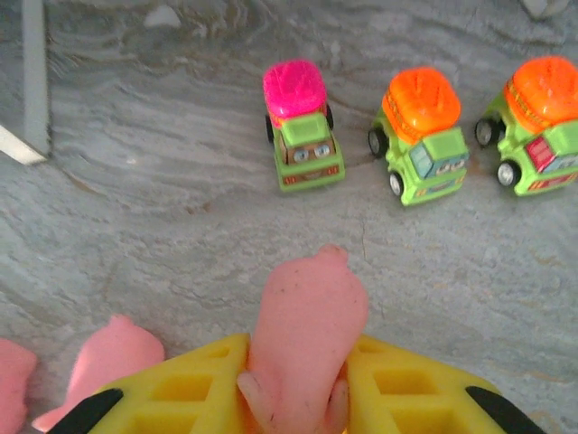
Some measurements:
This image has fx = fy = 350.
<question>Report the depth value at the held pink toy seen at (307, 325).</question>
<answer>7.6 centimeters.</answer>
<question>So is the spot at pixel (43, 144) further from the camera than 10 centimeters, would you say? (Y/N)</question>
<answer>Y.</answer>
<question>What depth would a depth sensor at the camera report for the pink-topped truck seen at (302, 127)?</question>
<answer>14.2 centimeters.</answer>
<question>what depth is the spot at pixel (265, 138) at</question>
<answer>17.6 centimeters.</answer>
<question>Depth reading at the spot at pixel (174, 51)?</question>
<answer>19.9 centimeters.</answer>
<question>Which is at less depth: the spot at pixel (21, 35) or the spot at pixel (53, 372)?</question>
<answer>The spot at pixel (53, 372).</answer>
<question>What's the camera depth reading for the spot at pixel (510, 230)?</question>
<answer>15.5 centimeters.</answer>
